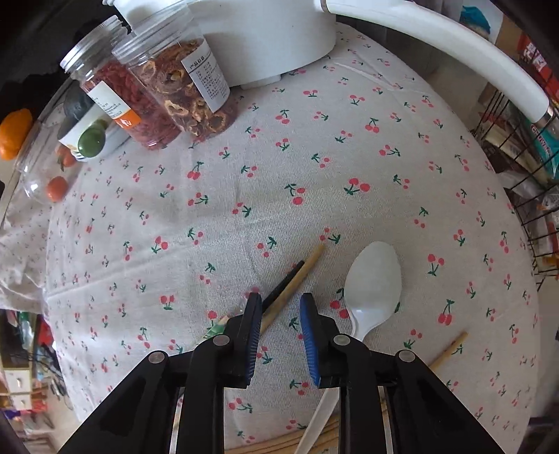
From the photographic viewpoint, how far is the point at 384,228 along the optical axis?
126 mm

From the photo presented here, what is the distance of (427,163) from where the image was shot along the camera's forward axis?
0.425 ft

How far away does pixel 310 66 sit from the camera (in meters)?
0.17

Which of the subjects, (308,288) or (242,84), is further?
(242,84)

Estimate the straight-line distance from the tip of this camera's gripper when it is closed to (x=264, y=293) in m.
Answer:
0.01

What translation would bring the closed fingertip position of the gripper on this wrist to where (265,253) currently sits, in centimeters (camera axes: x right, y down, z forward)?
(-1.1, -3.2, 0.6)

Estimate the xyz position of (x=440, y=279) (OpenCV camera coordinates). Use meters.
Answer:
(0.104, 0.022, 0.112)

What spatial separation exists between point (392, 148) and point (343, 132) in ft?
0.13

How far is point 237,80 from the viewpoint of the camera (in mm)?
152

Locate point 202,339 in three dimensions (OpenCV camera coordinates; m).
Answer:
(-0.053, 0.063, 0.129)

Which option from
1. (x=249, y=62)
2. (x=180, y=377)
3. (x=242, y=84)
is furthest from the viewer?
(x=242, y=84)

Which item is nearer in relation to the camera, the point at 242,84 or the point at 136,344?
the point at 136,344

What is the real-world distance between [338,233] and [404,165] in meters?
0.08

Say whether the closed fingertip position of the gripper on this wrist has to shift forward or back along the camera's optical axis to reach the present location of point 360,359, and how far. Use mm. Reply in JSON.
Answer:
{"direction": "back", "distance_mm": 64}

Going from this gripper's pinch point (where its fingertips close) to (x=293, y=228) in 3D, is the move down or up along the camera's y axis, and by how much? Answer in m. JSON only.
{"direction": "up", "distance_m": 0.047}

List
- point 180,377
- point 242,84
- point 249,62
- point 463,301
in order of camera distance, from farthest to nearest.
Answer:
point 242,84 > point 249,62 > point 463,301 > point 180,377

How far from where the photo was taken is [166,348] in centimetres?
13.1

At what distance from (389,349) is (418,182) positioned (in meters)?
0.12

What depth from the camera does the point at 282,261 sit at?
133 mm

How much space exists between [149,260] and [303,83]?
0.21 meters

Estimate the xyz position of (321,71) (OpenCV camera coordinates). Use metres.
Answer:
(0.042, -0.183, 0.167)

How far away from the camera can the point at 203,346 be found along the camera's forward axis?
0.07m

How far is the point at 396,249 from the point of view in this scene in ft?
0.40

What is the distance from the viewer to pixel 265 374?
0.12 metres

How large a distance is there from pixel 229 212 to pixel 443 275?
0.15 metres

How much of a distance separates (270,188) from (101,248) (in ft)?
0.58

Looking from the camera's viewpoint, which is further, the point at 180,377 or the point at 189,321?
the point at 189,321
